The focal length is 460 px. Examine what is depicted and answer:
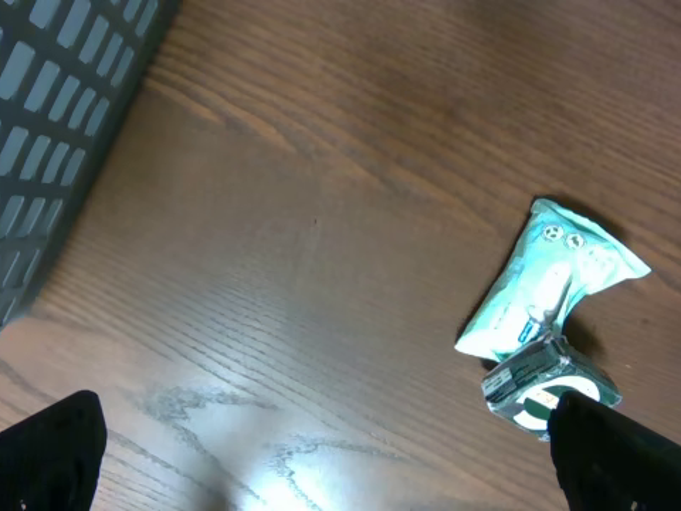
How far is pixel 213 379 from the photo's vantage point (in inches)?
13.42

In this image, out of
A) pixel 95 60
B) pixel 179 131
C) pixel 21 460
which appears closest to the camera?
pixel 21 460

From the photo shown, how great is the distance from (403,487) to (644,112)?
330mm

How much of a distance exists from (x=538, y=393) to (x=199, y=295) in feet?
0.796

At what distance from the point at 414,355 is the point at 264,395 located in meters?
0.116

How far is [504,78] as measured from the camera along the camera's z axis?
0.341 m

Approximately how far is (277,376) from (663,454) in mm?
296

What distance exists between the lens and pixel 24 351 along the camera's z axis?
0.336m

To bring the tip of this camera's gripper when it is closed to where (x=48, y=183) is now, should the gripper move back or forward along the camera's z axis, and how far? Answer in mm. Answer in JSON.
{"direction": "forward", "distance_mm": 173}

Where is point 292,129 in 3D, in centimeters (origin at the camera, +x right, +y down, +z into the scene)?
(-3.5, -9.2, 33.8)

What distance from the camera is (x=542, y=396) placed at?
301mm

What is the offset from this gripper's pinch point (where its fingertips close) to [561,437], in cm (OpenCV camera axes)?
(4.7, 0.1, -0.6)

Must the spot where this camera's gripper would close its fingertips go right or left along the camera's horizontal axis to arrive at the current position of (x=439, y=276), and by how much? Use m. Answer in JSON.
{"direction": "right", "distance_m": 0.077}

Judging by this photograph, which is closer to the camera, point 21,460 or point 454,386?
point 21,460

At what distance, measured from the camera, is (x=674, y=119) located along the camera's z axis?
1.133 feet

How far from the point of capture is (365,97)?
13.34 inches

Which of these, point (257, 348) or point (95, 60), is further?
point (257, 348)

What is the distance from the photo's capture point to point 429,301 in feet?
1.128

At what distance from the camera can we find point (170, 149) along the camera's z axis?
1.101ft

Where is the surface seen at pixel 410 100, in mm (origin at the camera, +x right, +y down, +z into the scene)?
(51, -114, 340)

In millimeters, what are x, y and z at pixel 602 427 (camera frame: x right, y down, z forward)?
(44, 29, 78)

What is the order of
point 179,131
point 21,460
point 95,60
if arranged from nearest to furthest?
point 21,460
point 95,60
point 179,131

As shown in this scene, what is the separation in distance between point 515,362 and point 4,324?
354 millimetres

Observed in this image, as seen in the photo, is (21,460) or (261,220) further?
(261,220)

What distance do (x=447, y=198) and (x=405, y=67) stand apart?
10.1 cm

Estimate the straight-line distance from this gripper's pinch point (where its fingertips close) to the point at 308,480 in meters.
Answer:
0.285

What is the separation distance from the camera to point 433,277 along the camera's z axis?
13.52 inches
